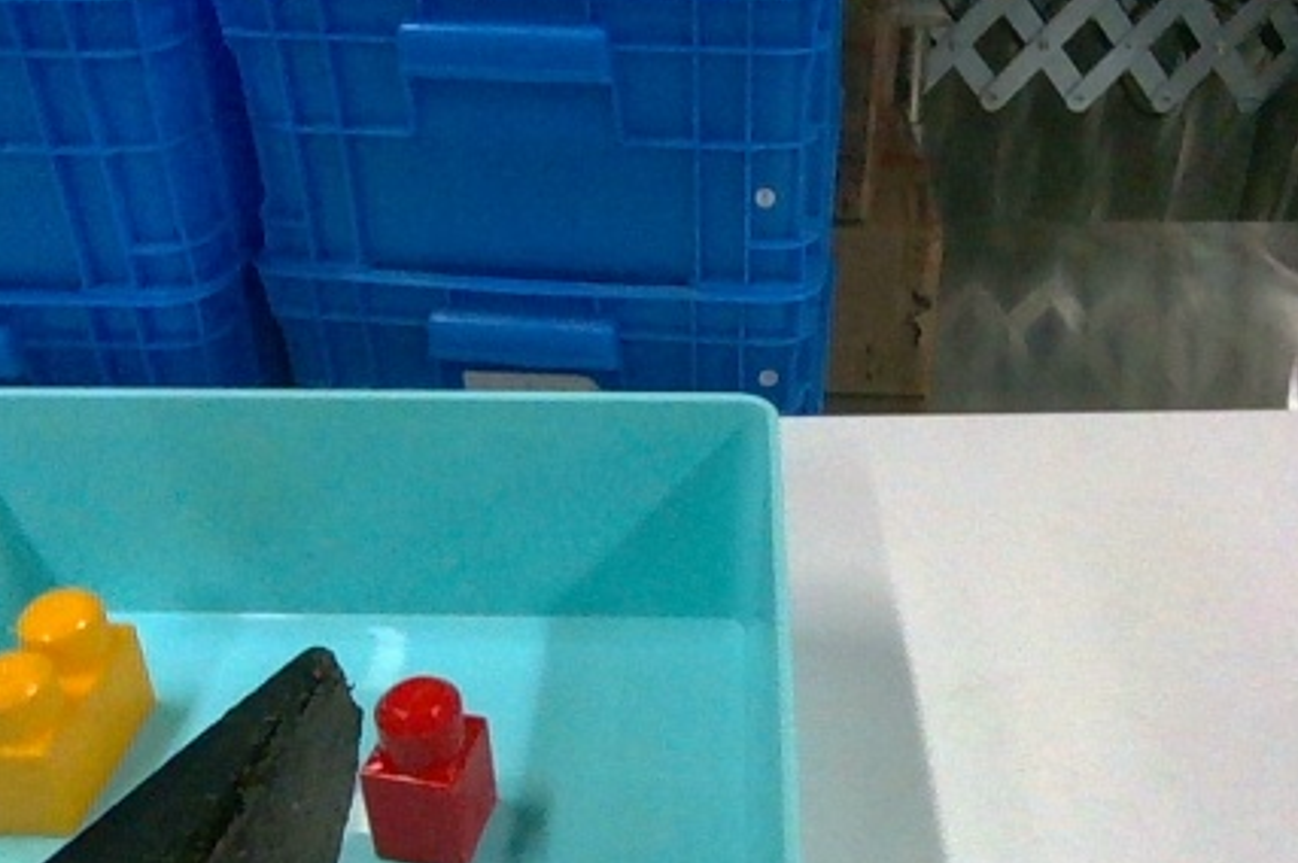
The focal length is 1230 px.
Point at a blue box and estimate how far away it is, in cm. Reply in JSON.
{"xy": [588, 132], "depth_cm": 62.5}
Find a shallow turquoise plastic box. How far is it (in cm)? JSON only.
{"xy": [569, 554], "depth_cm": 47.4}
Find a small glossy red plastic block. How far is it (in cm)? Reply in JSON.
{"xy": [427, 776], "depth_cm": 36.5}
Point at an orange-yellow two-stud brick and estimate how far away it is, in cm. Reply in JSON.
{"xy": [56, 709], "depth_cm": 37.8}
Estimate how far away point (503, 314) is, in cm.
67.6
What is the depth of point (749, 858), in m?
0.379
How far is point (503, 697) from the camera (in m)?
0.447
